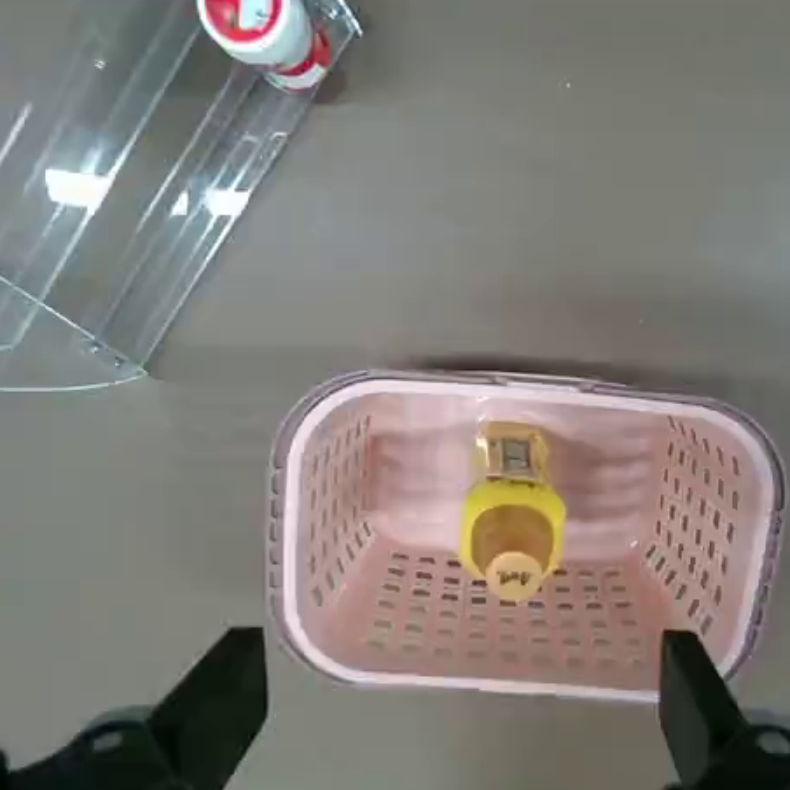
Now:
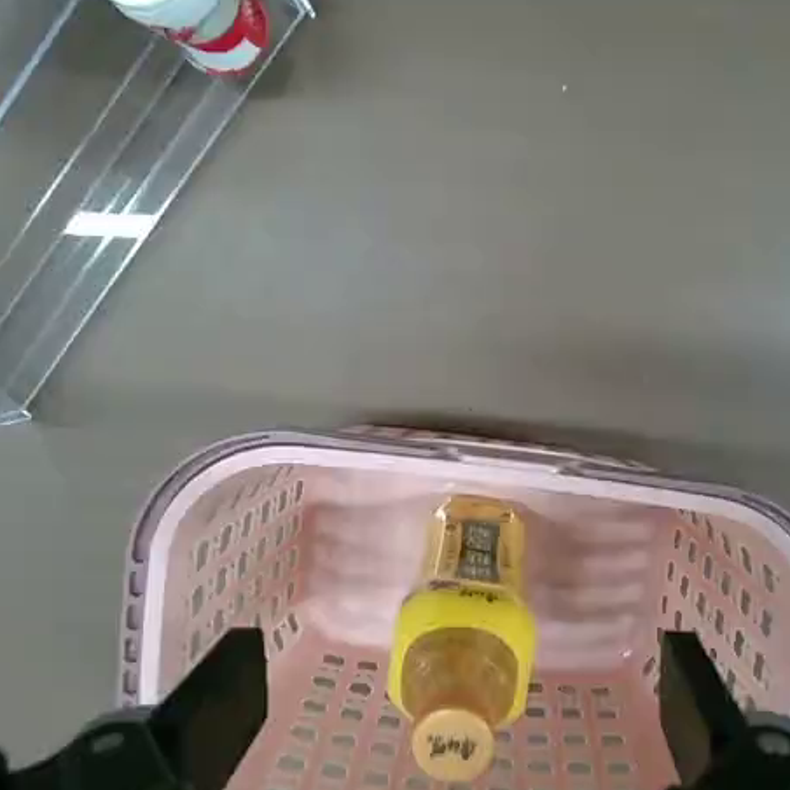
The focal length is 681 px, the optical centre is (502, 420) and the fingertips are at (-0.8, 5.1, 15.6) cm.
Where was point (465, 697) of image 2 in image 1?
[520, 546]
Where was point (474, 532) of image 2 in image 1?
[511, 446]
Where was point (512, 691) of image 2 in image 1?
[551, 547]
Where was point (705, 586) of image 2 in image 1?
[692, 481]
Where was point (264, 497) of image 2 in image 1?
[348, 426]
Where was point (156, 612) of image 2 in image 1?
[293, 504]
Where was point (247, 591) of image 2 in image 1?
[338, 499]
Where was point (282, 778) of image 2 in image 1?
[377, 633]
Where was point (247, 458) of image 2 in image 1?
[355, 389]
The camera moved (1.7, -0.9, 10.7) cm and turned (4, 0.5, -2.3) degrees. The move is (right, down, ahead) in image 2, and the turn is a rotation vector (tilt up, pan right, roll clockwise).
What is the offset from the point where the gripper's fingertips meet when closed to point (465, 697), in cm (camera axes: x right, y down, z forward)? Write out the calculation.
In image 1: (520, 546)
Lens distortion: small
Without the rotation = (520, 546) rotated by (-4, -0.5, 2.3) degrees = (508, 596)
Parallax in y = 596 - 697 = -101 px
Pixels from centre = 596 - 420 = 176 px
Depth = (focal length * move down - pixels from centre * move ahead) / parallax = (681 * (-0.9) - 176 * 10.7) / (-101) = (-612.9 - 1883.2) / (-101) = -2496.1 / (-101) = 24.7 cm
Right of the camera = (x - centre x) * depth / focal length = (465 - 502) * 24.7 / 681 = -1.3 cm
Down from the camera = (y - centre y) * depth / focal length = (697 - 420) * 24.7 / 681 = 10.0 cm
Offset = (right, down, depth) - fingertips = (-1.3, 10.0, 24.7) - (-0.8, 5.1, 15.6) = (-0.5, 4.9, 9.1) cm
Between the fingers? no
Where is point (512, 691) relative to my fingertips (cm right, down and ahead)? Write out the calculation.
In image 1: (551, 547)
Lens distortion: small
Without the rotation = (551, 547) rotated by (-4, -0.5, 2.3) degrees = (540, 599)
Parallax in y = 599 - 691 = -92 px
Pixels from centre = 599 - 420 = 179 px
Depth = (focal length * move down - pixels from centre * move ahead) / parallax = (681 * (-0.9) - 179 * 10.7) / (-92) = (-612.9 - 1915.3) / (-92) = -2528.2 / (-92) = 27.5 cm
Right of the camera = (x - centre x) * depth / focal length = (512 - 502) * 27.5 / 681 = 0.4 cm
Down from the camera = (y - centre y) * depth / focal length = (691 - 420) * 27.5 / 681 = 10.9 cm
Offset = (right, down, depth) - fingertips = (0.4, 10.9, 27.5) - (-0.8, 5.1, 15.6) = (1.2, 5.8, 11.9) cm
Between the fingers? no
